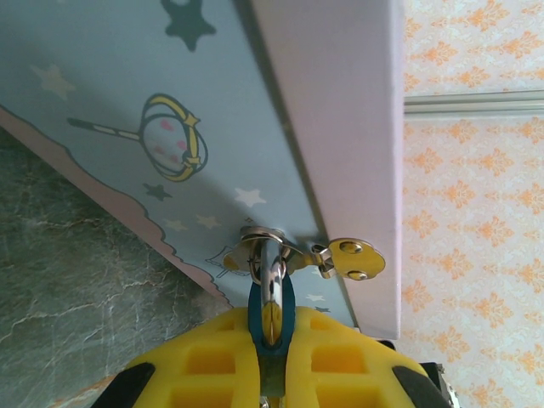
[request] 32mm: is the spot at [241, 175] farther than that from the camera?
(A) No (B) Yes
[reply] B
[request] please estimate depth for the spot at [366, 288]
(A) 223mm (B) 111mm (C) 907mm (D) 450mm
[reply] B
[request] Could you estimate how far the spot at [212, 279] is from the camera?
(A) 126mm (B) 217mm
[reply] A
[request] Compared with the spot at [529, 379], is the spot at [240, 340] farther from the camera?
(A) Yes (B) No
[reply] B
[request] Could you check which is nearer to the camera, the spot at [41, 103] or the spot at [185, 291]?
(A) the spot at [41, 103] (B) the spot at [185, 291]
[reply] A
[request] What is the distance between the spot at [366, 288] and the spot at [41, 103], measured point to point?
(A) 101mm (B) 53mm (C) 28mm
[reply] A
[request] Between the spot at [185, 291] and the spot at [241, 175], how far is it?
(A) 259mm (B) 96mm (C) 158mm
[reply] B
